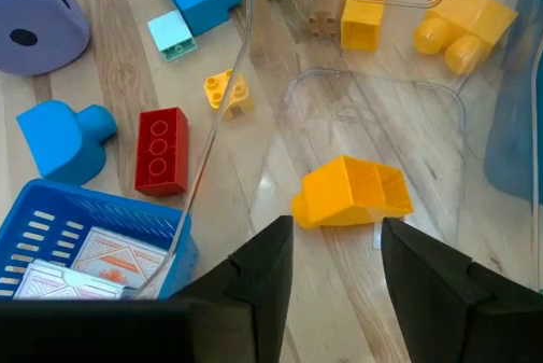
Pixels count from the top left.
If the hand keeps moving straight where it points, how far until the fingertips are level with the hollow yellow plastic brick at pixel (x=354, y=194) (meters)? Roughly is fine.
0.09 metres
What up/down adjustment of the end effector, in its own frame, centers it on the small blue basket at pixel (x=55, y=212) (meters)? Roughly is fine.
down 0.05 metres
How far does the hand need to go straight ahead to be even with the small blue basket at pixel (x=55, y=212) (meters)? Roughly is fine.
0.11 metres
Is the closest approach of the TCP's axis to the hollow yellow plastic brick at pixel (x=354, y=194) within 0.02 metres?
no
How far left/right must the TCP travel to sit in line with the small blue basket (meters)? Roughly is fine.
left 0.18 metres
